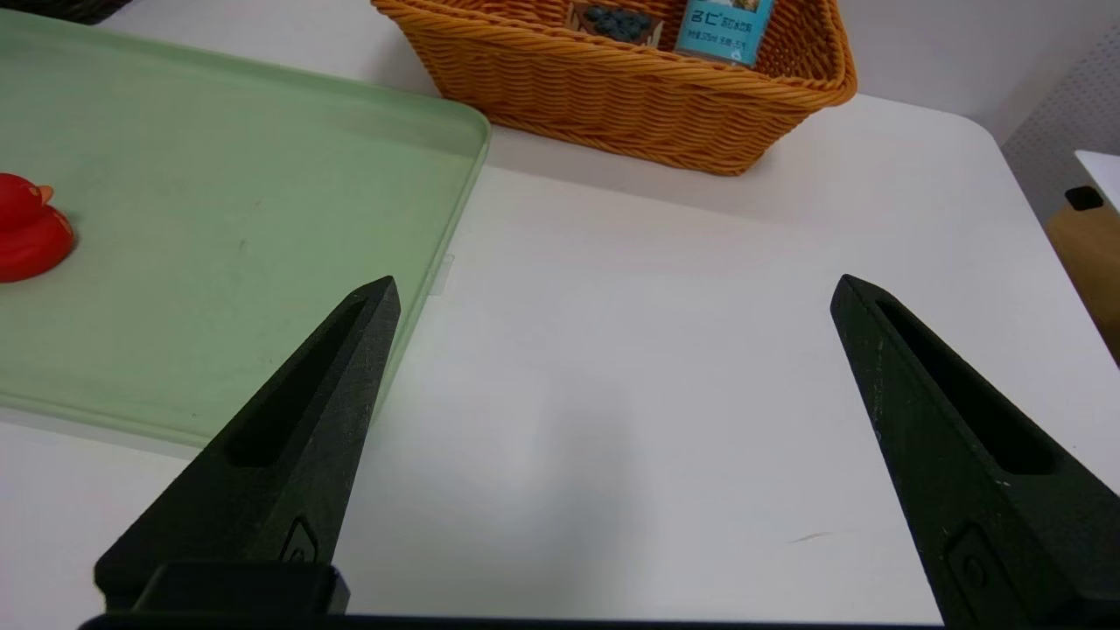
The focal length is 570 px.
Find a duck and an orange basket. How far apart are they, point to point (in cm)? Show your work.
Duck: pixel (31, 228), depth ≈ 26.4 cm
Orange basket: pixel (612, 95), depth ≈ 34.8 cm
Gap across the image ≈ 29.5 cm
Depth gap = 34.8 − 26.4 = 8.4 cm
Distance = √(gap across the image² + depth gap²) = √(29.5² + 8.4²) = 30.7 cm
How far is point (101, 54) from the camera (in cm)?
38.9
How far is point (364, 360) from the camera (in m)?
0.10
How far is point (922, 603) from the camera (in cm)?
23.2
